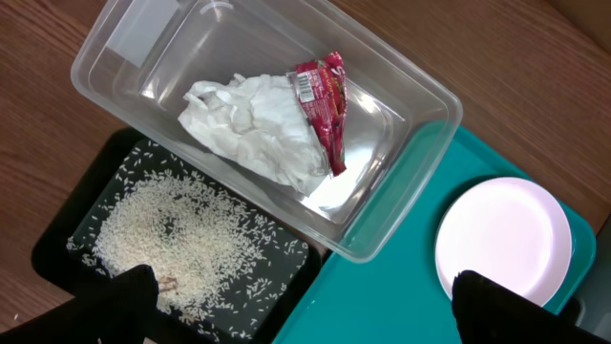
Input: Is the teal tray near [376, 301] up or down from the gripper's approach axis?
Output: down
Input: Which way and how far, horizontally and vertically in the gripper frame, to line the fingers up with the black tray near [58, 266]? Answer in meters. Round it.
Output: 0.29 m to the left, 0.18 m down
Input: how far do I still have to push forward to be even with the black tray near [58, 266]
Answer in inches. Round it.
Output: 8 in
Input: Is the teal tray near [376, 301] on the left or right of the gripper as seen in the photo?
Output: right
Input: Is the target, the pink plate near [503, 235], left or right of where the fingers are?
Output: right
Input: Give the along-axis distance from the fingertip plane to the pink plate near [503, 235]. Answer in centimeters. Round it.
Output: 26 cm
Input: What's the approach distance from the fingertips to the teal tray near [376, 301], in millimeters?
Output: 216 mm
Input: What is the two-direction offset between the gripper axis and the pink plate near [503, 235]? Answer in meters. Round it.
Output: 0.26 m to the right, 0.18 m down
